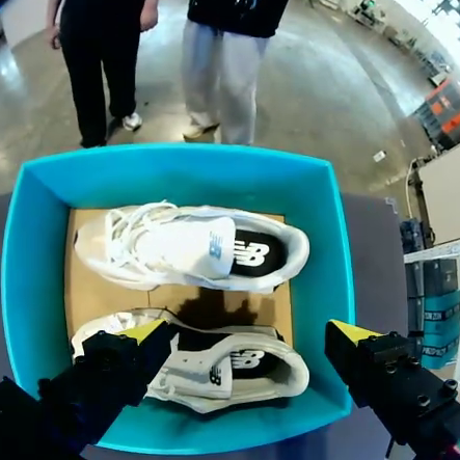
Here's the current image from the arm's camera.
**Question:** Which of these is tinier in real life, the tongue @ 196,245 or the shoe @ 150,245?
**Answer:** The tongue

**Question:** Seen from the wrist camera, is moving the shoe toward the black insole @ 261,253 a move to the right or to the left?
**Answer:** Right

**Question:** Does the box @ 256,180 appear to the left or to the right of the shoe in the frame?
**Answer:** Right

**Question:** The black insole stays where it is. Does the box @ 256,180 need to move up or down in the image to get there?
**Answer:** Down

